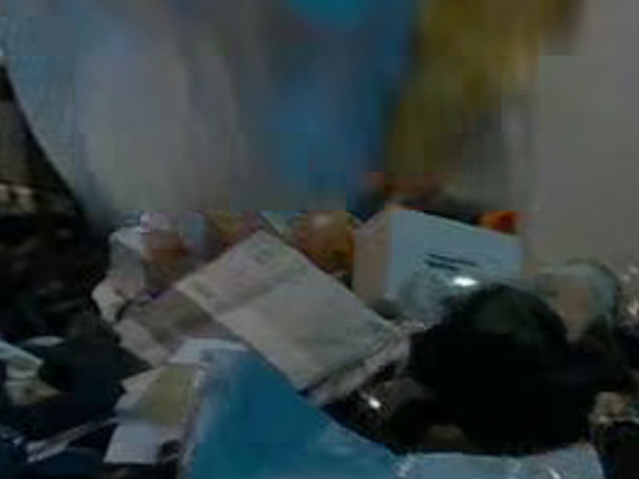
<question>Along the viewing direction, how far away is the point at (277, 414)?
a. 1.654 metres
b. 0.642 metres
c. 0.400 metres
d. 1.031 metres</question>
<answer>c</answer>
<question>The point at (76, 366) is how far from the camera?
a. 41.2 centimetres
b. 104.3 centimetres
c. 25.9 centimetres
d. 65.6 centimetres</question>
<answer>a</answer>
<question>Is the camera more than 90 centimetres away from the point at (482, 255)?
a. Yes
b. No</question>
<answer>b</answer>
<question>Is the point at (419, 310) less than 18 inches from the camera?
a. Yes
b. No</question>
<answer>b</answer>
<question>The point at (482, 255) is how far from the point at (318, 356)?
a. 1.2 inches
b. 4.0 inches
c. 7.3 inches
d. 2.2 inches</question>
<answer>c</answer>
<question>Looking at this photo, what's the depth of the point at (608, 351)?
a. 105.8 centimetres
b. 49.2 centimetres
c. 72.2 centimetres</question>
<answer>b</answer>
